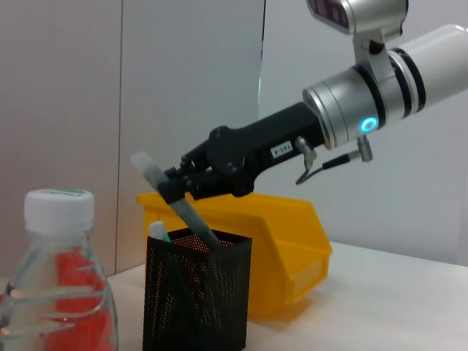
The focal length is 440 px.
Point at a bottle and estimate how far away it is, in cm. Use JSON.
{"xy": [57, 307], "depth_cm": 20.9}
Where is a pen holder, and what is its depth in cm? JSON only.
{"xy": [197, 287], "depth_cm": 37.5}
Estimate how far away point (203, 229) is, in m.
0.412
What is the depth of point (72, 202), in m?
0.206
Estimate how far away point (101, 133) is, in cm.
56.7
